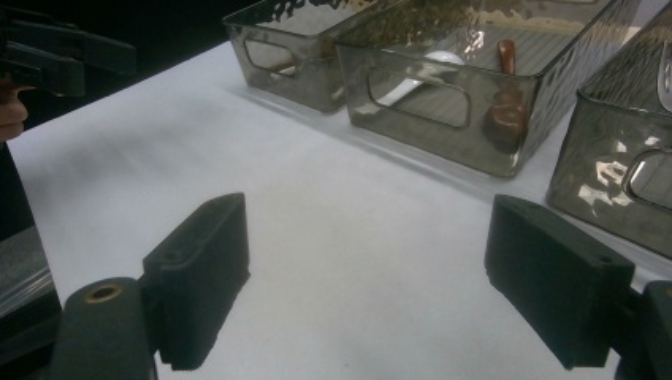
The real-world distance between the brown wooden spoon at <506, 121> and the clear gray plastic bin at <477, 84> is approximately 2.8 centimetres.
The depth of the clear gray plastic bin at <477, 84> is 20.2 centimetres.
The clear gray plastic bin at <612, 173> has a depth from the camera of 17.2 centimetres.
